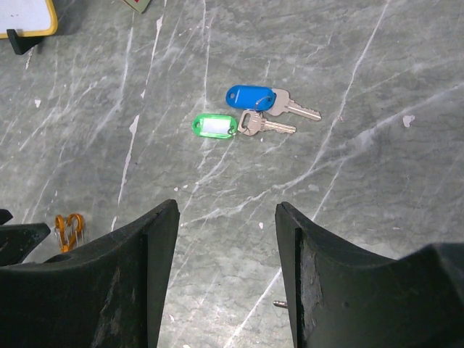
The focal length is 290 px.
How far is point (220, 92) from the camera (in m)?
0.279
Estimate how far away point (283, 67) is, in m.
0.257
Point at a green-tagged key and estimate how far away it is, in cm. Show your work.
Pixel: (216, 126)
Edge pixels: (213, 137), (216, 114)
Apparent span = √((216 - 213)² + (137 - 114)²) = 23 px
Real span ≈ 2.3 cm
Distance from the camera = focal length × real span / apparent span = 290 × 2.3 / 23 = 29.0 cm
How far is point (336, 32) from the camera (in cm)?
24.4
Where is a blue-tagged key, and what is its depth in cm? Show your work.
Pixel: (258, 98)
Edge pixels: (249, 109), (251, 85)
Apparent span = √((251 - 249)² + (109 - 85)²) = 24 px
Real span ≈ 2.2 cm
Distance from the camera = focal length × real span / apparent span = 290 × 2.2 / 24 = 26.6 cm
